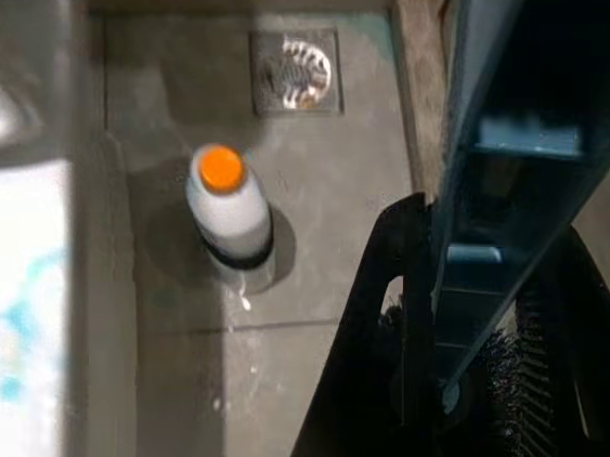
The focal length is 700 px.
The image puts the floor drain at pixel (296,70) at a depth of 0.78 meters.
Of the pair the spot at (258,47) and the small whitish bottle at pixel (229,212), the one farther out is the spot at (258,47).
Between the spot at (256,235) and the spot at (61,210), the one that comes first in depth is the spot at (61,210).
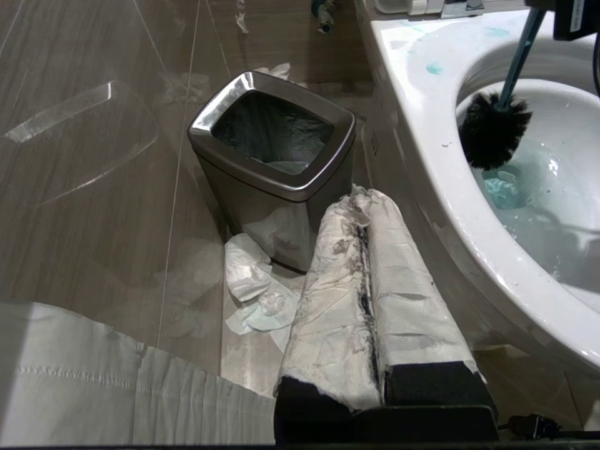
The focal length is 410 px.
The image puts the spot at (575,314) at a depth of 0.33 meters.
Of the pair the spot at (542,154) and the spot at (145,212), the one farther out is the spot at (542,154).
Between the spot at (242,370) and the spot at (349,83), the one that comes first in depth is the spot at (242,370).
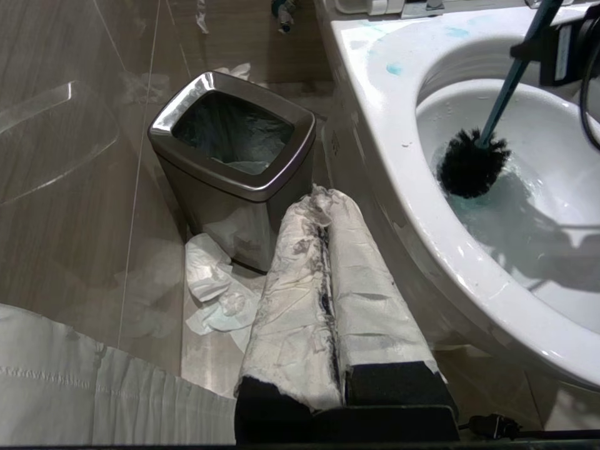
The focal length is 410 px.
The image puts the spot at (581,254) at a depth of 0.52 meters.
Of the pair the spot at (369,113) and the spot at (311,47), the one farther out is the spot at (311,47).
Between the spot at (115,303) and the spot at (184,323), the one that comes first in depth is the spot at (115,303).
